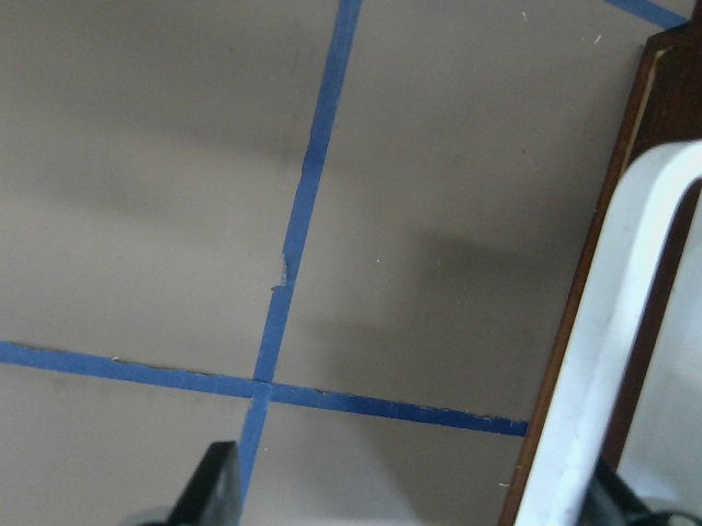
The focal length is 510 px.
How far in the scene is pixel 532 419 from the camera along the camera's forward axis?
301mm

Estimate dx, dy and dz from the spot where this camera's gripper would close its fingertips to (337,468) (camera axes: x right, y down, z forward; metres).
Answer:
(-0.022, 0.054, 0.117)

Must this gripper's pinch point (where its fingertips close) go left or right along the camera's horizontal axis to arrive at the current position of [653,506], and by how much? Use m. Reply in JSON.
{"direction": "right", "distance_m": 0.108}

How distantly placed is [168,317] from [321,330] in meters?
0.075

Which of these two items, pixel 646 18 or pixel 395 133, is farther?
pixel 646 18

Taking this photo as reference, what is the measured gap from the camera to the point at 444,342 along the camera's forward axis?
0.280m

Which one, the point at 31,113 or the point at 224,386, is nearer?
the point at 31,113

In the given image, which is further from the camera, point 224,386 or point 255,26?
point 224,386

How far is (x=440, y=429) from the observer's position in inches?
11.37

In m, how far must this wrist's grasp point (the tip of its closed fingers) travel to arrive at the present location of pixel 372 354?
0.112

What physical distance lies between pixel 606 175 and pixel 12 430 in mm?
330

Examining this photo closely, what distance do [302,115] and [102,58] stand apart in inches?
3.50

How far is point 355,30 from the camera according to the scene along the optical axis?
0.242 m

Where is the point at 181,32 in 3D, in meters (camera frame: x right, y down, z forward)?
(-0.078, -0.101, 0.224)

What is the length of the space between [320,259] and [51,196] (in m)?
0.124

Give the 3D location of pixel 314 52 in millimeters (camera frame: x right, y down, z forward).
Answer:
(-20, -98, 239)

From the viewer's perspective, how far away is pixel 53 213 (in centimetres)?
22.3

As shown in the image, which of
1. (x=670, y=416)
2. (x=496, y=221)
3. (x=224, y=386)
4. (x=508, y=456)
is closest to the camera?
(x=670, y=416)

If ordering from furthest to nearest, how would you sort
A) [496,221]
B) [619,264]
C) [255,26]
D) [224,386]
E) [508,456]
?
[508,456]
[496,221]
[224,386]
[255,26]
[619,264]

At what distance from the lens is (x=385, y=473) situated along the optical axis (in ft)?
0.935

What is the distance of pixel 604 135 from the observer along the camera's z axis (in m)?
0.283

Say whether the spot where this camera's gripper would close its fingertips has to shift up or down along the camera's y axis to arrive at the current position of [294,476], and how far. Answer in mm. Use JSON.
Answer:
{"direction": "down", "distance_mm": 56}

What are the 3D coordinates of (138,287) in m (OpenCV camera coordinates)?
(-0.102, 0.013, 0.237)

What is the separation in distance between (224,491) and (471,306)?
0.184 m

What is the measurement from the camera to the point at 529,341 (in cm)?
29.3

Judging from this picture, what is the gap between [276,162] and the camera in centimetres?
24.3

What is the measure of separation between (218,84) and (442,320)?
0.165 metres
